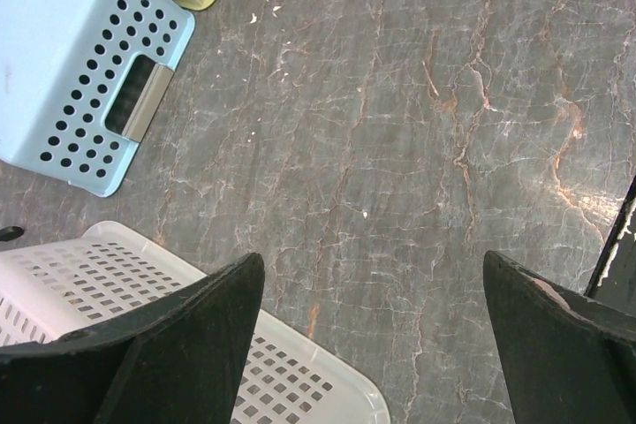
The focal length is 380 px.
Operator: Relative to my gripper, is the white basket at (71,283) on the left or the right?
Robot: Left
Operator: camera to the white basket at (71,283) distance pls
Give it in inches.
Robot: 10.6 inches
